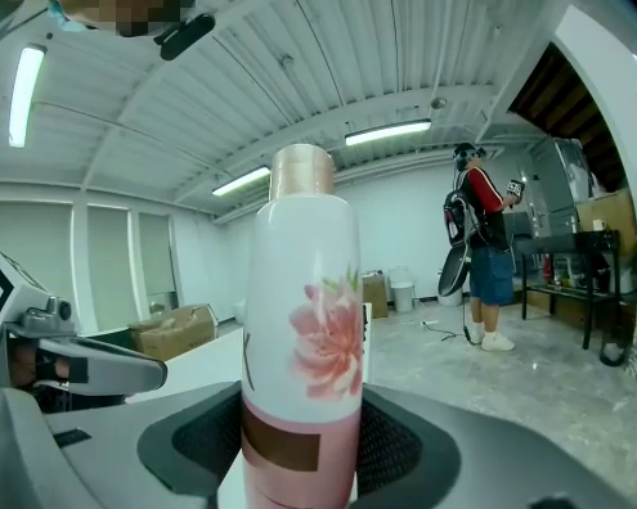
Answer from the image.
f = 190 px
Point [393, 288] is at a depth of 310.5 cm.
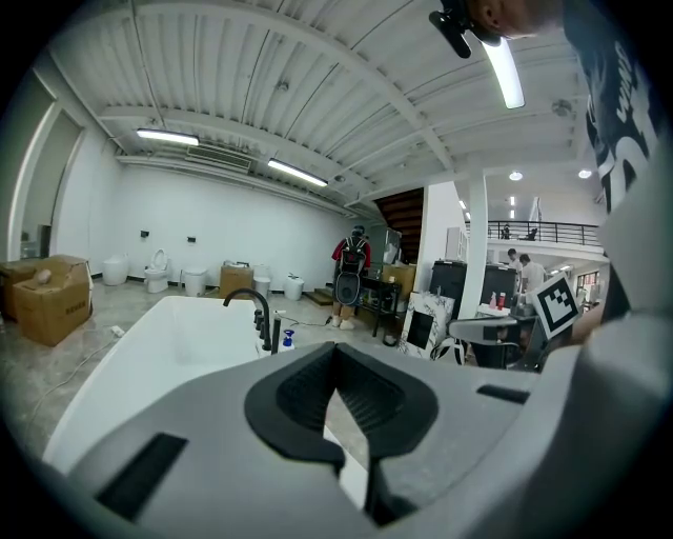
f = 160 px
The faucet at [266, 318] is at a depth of 64.9 cm.
